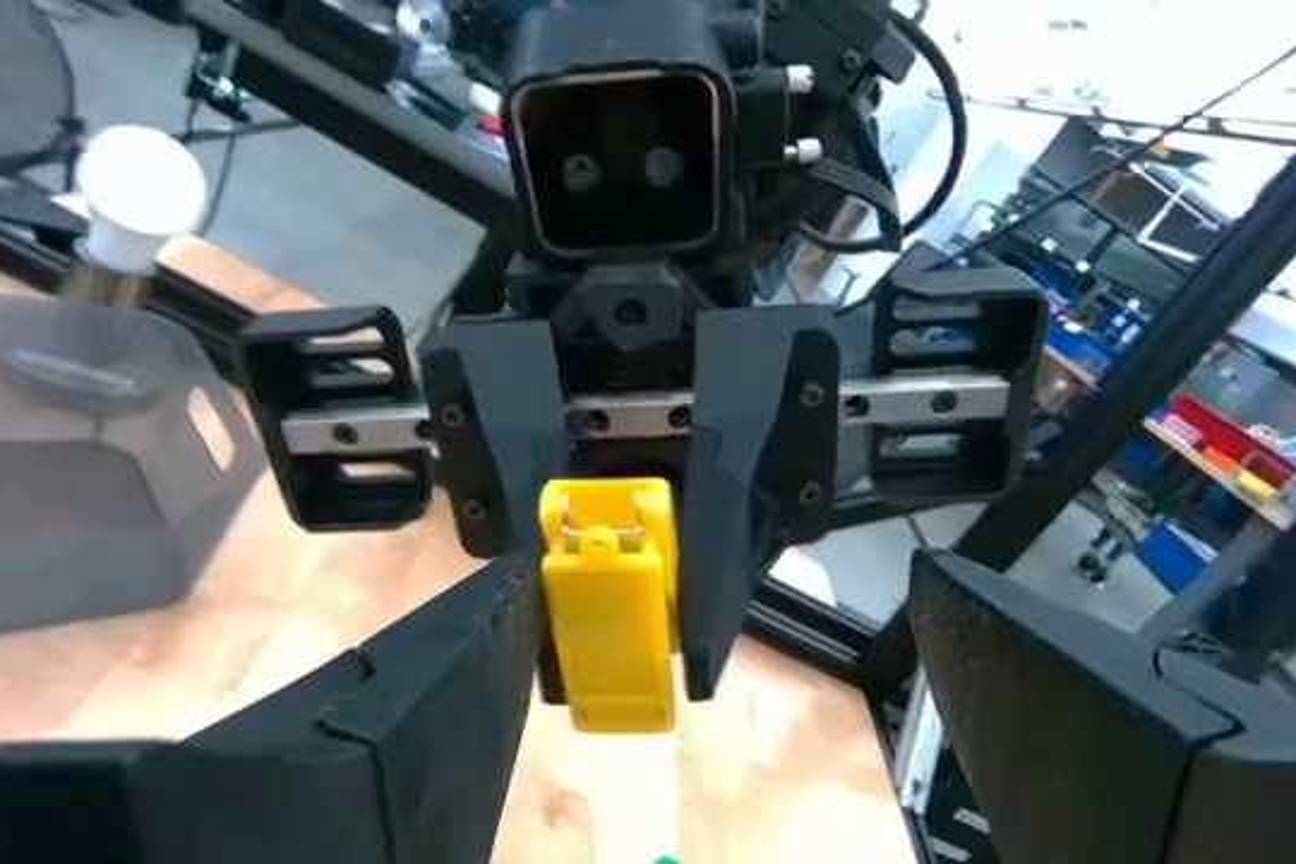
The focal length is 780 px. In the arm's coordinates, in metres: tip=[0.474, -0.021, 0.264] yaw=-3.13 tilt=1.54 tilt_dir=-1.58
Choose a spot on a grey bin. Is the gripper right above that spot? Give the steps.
Grey bin: pixel (66, 483)
Going straight down, the gripper lands at: (680, 636)
Error right in the picture: about -0.213 m
Error up in the picture: about 0.254 m
Picture right, in the arm's axes = (cos(yaw), sin(yaw)) = (cos(-3.13), sin(-3.13)) = (-1.000, -0.012)
Picture up, in the arm's axes = (-sin(yaw), cos(yaw)) = (0.012, -1.000)
Move = error right * picture right + error up * picture up = -0.213 * (-1.000, -0.012) + 0.254 * (0.012, -1.000) = (0.216, -0.251) m
New position = tip + move = (0.474, -0.021) + (0.216, -0.251) = (0.690, -0.272) m
Distance to move = sqrt(0.216^2 + (-0.251)^2) = 0.331 m
Lined up (within 0.02 m)? 0.331 >= 0.02, so no
